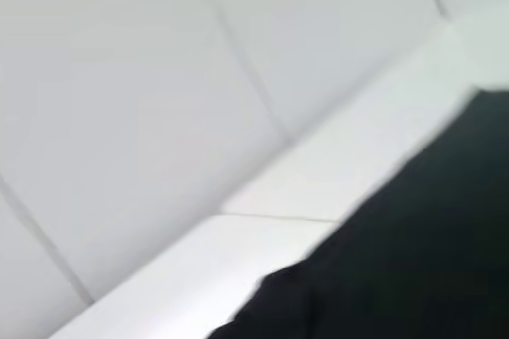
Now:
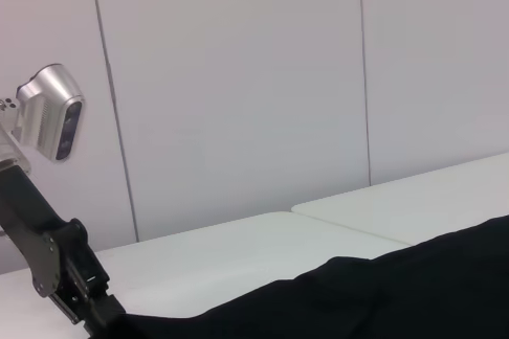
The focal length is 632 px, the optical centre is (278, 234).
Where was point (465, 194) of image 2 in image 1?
[381, 130]
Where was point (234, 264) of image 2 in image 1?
[177, 308]
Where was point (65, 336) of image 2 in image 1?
out of view
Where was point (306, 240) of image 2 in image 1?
[240, 249]
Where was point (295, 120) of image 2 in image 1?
[191, 121]
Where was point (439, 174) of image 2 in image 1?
[353, 110]
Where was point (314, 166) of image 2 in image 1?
[229, 156]
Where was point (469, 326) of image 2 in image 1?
[401, 322]
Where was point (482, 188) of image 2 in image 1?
[395, 117]
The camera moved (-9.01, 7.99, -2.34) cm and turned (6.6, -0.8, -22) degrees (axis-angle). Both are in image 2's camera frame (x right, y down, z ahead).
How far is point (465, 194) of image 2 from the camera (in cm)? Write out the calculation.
Match in image 1: (381, 130)
Lens distortion: small
With the camera's turn undone = (381, 130) rotated by (-6.6, 0.8, 22) degrees = (407, 249)
Parallax in x = 407 - 465 = -58 px
Pixels from centre = 407 - 278 = 129 px
Depth = (focal length * move right - pixels from centre * move ahead) / parallax = (632 * (-9.01) - 129 * (-2.34)) / (-58) = (-5694.32 - (-301.86)) / (-58) = -5392.46 / (-58) = 93.0 cm
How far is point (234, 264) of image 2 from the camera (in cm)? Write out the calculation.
Match in image 1: (177, 308)
Lens distortion: small
With the camera's turn undone = (177, 308) rotated by (-6.6, 0.8, 22) degrees = (150, 338)
Parallax in x = 150 - 234 = -84 px
Pixels from centre = 150 - 278 = -128 px
Depth = (focal length * move right - pixels from centre * move ahead) / parallax = (632 * (-9.01) - (-128) * (-2.34)) / (-84) = (-5694.32 - 299.52) / (-84) = -5993.84 / (-84) = 71.4 cm
